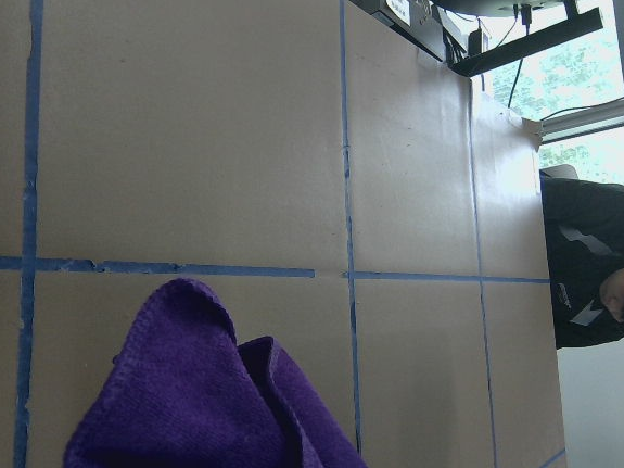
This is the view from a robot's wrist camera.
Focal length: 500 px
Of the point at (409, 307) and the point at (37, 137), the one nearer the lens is the point at (37, 137).
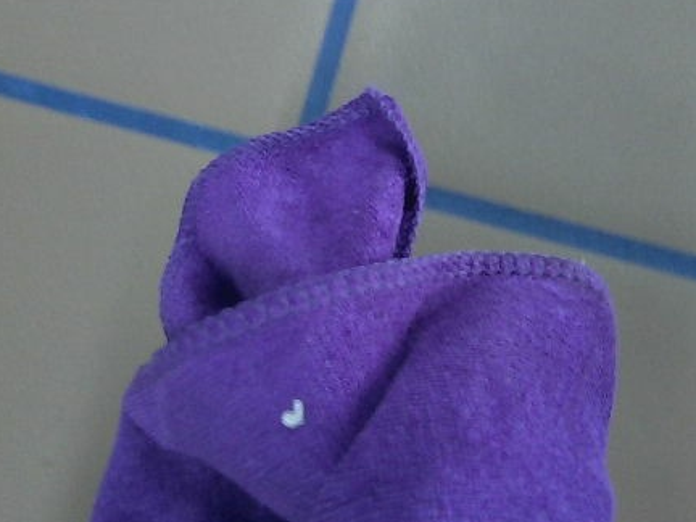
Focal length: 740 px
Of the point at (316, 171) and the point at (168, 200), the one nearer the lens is the point at (316, 171).
